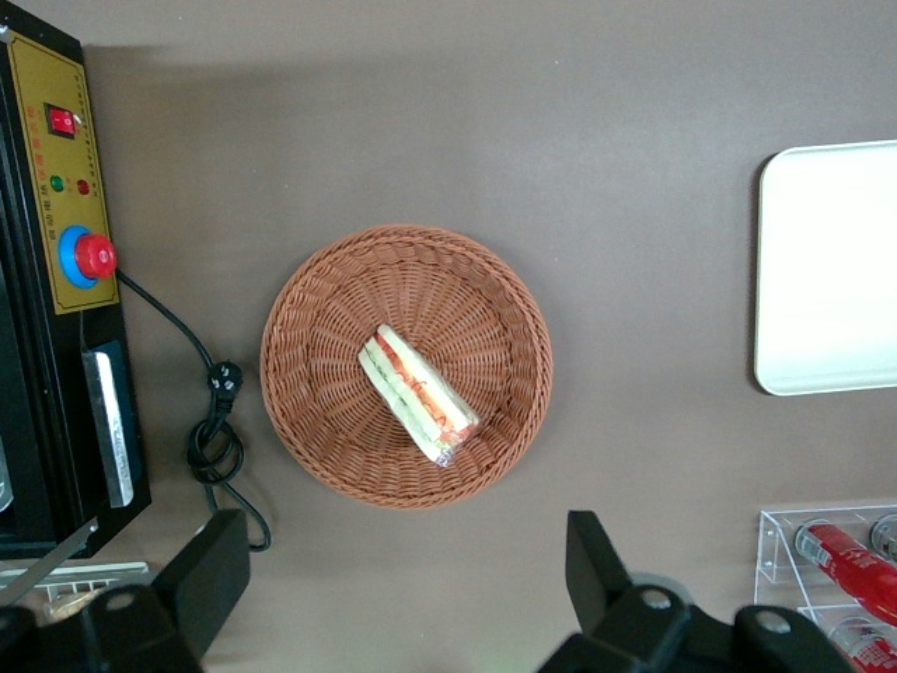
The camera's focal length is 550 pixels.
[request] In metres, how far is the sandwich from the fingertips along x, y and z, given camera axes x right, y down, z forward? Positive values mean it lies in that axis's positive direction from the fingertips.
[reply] (-0.021, -0.001, 0.344)
